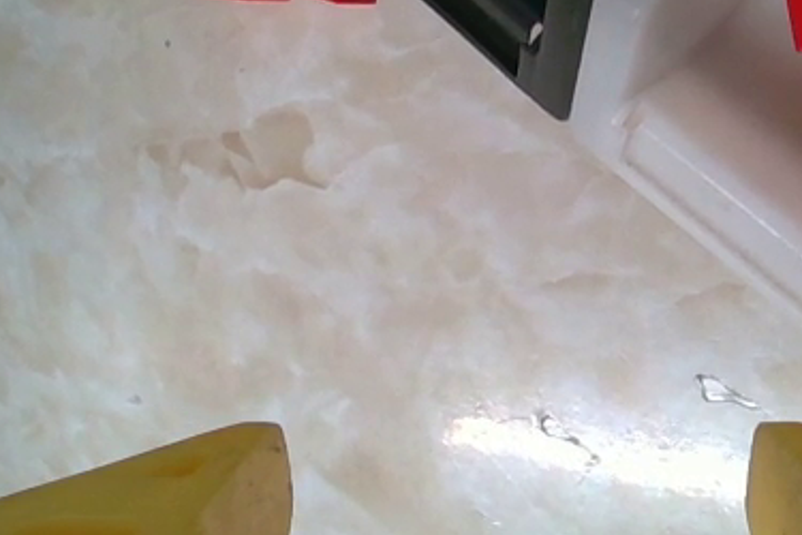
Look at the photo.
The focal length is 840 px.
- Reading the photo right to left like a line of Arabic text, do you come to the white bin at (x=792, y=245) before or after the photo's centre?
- before
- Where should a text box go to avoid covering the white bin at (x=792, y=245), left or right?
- left
